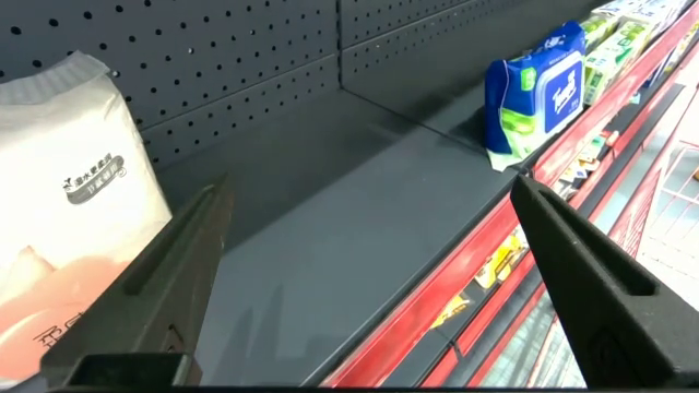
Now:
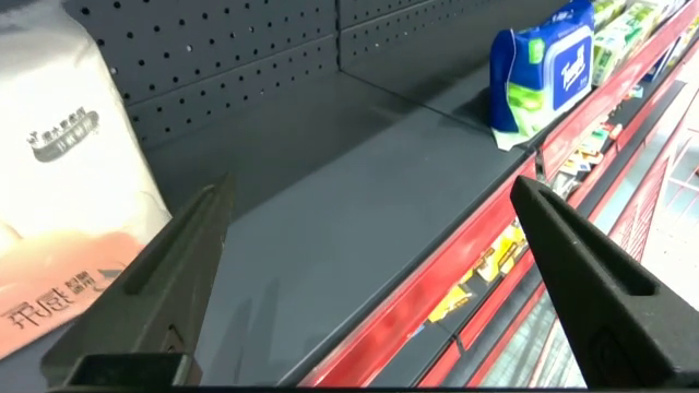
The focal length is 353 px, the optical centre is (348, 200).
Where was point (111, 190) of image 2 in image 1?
[133, 223]
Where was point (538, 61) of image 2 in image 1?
[530, 88]
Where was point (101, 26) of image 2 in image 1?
[117, 59]
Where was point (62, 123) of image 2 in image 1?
[92, 169]
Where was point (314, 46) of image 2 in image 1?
[316, 66]
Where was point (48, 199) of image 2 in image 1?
[77, 234]
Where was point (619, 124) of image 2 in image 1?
[616, 131]
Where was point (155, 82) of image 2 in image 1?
[166, 107]
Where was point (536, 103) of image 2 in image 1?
[529, 127]
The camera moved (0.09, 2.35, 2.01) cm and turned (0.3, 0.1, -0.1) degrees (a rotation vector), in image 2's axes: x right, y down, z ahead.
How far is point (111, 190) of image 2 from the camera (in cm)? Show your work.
In image 1: (133, 223)
Lens distortion: small
With the camera's turn undone = (133, 223) rotated by (-0.3, -0.1, 0.1) degrees = (132, 225)
Disparity in y = 225 − 190 = 35 px
Pixels from centre = 225 − 200 = 25 px
Depth = (focal length × move down − pixels from centre × move ahead) ÷ disparity = (353 × 2.35 − 25 × 2.01) ÷ 35 = (829.55 − 50.25) ÷ 35 = 779.3 ÷ 35 = 22.3 cm
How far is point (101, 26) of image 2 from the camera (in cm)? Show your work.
In image 1: (117, 59)
Lens distortion: small
With the camera's turn undone = (117, 59) rotated by (-0.3, -0.1, 0.1) degrees = (117, 61)
Disparity in y = 61 − 26 = 35 px
Pixels from centre = 61 − 200 = -139 px
Depth = (focal length × move down − pixels from centre × move ahead) ÷ disparity = (353 × 2.35 − (-139) × 2.01) ÷ 35 = (829.55 − (-279.39)) ÷ 35 = 1108.94 ÷ 35 = 31.7 cm
